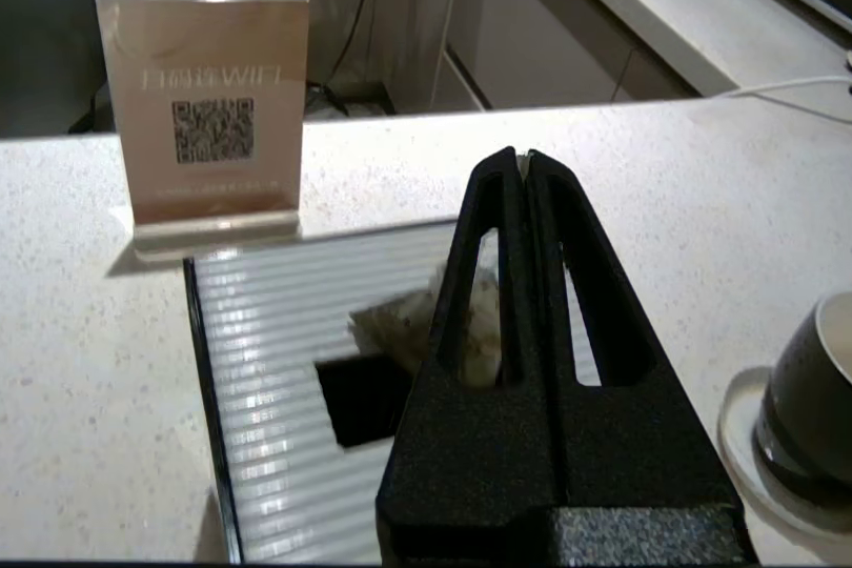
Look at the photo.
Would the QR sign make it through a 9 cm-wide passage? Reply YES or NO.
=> YES
